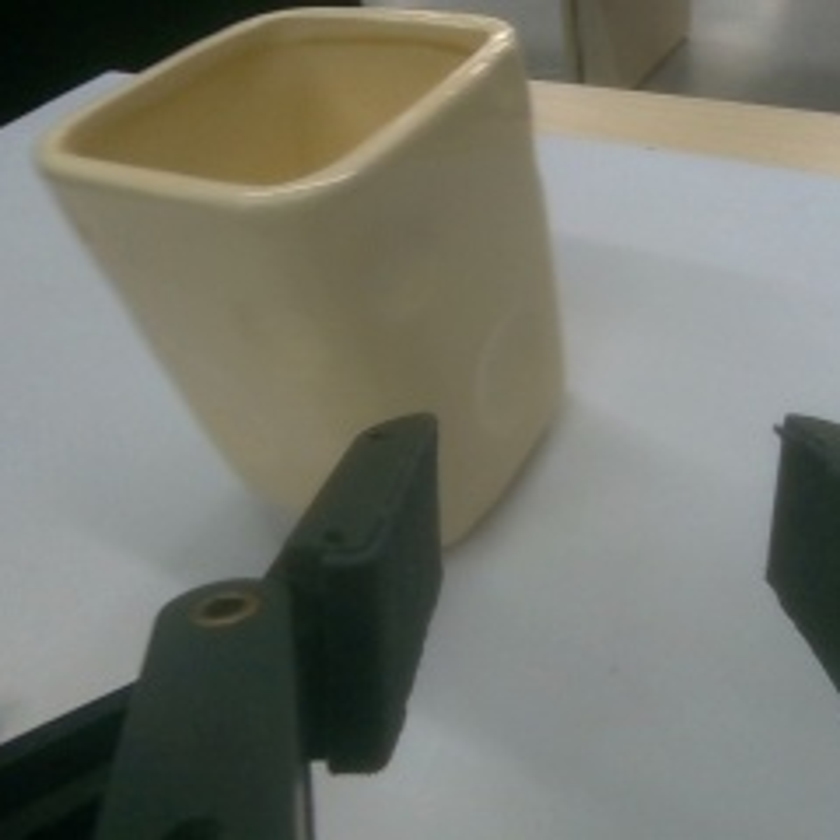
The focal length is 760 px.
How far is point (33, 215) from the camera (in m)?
0.376
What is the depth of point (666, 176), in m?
0.326
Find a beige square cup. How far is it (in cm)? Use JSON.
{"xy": [299, 197], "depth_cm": 12.4}
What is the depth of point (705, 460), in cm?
21.8
